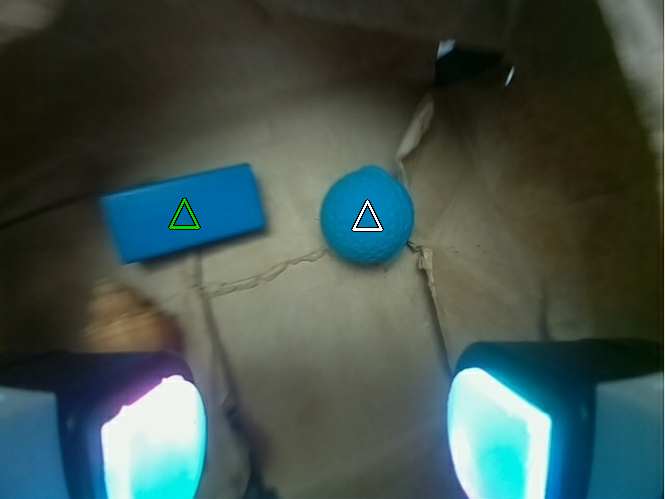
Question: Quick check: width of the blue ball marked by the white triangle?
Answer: Roughly 3.9 cm.

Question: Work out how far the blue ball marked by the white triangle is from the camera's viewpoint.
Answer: Roughly 13.6 cm.

